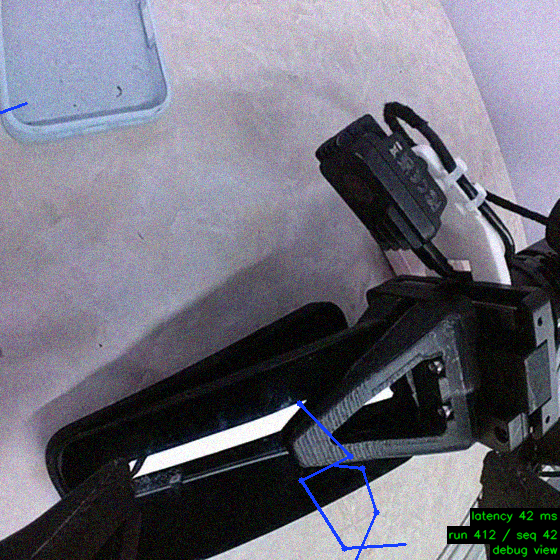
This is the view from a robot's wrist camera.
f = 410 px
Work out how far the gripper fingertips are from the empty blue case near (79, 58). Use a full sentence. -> The Euclidean distance from the gripper fingertips to the empty blue case near (79, 58) is 19 cm.
